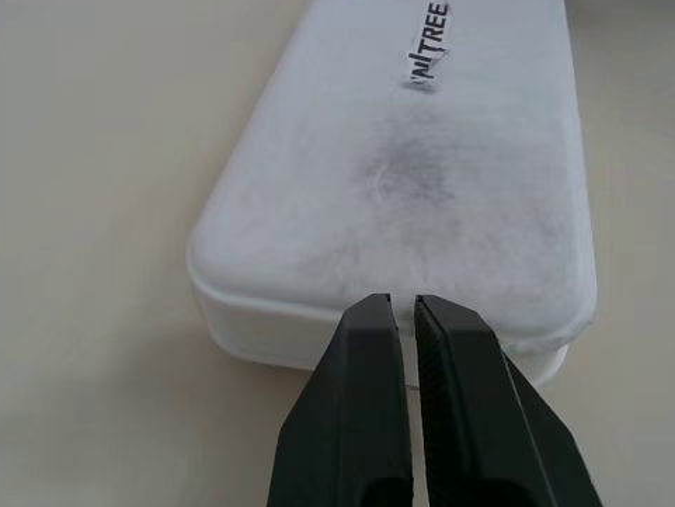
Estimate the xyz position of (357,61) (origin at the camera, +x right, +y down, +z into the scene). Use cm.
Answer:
(0.5, -4.9, 14.2)

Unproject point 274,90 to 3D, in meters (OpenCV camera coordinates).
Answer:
(-0.015, -0.039, 0.136)

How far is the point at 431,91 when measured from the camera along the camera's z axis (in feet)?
0.442

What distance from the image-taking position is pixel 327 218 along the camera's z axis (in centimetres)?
11.0

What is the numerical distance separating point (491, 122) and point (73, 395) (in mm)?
113

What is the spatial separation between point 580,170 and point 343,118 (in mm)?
55

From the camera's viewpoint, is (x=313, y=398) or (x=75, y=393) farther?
(x=75, y=393)

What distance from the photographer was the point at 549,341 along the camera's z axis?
0.097 m

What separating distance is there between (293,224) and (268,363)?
1.17 inches

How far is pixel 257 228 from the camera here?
10.8 centimetres

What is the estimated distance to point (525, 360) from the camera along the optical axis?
0.101 meters

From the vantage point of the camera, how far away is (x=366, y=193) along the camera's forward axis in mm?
114

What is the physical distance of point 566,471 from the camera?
0.196 feet

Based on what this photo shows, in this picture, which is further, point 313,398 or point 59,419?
point 59,419

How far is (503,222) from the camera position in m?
0.109

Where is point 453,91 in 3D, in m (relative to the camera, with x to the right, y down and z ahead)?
(0.028, -0.039, 0.135)

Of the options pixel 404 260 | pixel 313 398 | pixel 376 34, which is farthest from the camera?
pixel 376 34

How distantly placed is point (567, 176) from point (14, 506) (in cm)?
13.4

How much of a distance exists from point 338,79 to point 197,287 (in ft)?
0.212

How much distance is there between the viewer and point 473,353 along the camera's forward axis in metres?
0.071

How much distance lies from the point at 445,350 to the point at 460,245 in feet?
0.123

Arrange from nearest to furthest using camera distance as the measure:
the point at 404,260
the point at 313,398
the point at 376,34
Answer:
the point at 313,398 < the point at 404,260 < the point at 376,34
